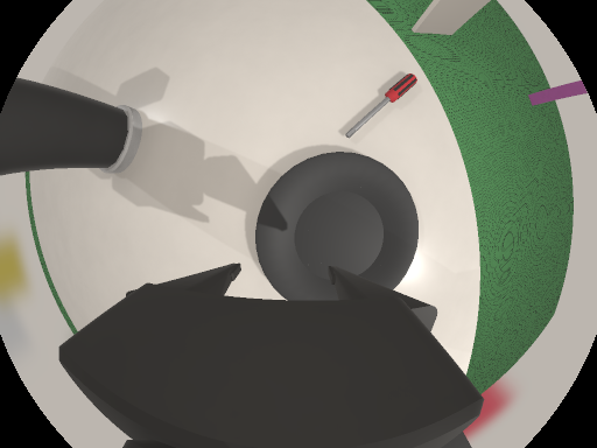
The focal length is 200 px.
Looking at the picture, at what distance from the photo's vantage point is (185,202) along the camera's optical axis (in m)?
0.183

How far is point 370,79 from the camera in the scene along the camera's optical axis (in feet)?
0.521

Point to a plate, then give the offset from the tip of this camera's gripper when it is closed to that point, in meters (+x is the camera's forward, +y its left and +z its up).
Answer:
(336, 225), offset (0.046, -0.045, 0.030)

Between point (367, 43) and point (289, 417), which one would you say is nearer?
point (289, 417)

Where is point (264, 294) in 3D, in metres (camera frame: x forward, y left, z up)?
(0.199, 0.037, -0.075)

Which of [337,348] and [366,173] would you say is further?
[366,173]

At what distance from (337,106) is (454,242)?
203 millimetres

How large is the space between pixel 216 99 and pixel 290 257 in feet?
0.586

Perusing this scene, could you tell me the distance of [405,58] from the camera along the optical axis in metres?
0.150

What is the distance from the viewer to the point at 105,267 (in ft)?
0.662

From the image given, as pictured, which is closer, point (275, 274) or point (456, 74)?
point (275, 274)

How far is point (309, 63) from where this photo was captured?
0.157 meters

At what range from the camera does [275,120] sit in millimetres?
169

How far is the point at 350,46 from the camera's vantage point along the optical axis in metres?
0.151

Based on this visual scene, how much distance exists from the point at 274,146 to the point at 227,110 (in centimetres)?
6.4

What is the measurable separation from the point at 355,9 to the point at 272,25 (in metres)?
0.111

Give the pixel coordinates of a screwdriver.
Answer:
[390, 96]

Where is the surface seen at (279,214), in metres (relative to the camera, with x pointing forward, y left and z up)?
(0.172, 0.017, 0.009)

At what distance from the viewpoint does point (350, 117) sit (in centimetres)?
16.7
